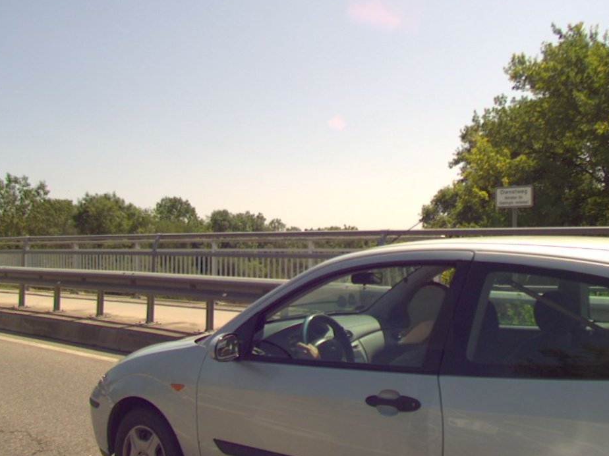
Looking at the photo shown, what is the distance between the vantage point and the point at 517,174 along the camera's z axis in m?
21.1

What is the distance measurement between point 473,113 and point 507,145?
2.75 m

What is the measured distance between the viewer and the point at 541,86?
22162 millimetres

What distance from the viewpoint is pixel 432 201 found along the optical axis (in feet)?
117

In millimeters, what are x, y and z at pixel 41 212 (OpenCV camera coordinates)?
(-22727, -1341, 56262)

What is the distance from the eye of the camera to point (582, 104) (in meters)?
21.1

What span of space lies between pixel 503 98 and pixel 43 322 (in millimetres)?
19326

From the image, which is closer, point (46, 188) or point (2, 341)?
point (2, 341)

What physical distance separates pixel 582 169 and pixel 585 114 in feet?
9.22

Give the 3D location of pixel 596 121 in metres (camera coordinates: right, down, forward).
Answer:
(9.08, -3.22, 20.69)

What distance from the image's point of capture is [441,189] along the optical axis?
34579 millimetres

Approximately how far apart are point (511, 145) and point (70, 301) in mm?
17241

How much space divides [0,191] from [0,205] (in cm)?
117

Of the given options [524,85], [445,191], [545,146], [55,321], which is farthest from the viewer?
[445,191]

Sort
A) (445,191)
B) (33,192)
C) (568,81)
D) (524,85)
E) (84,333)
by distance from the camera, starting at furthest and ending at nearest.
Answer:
(33,192), (445,191), (524,85), (568,81), (84,333)

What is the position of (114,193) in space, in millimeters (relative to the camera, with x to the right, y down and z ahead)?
(-20477, -3562, 70108)

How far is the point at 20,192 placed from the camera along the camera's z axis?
59.1 metres

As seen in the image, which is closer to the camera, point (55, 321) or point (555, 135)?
point (55, 321)

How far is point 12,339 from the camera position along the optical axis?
9747 mm

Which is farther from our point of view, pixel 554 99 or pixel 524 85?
pixel 554 99

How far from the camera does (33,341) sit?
953cm

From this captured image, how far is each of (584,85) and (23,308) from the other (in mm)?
18821

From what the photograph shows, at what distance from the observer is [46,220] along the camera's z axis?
187 ft
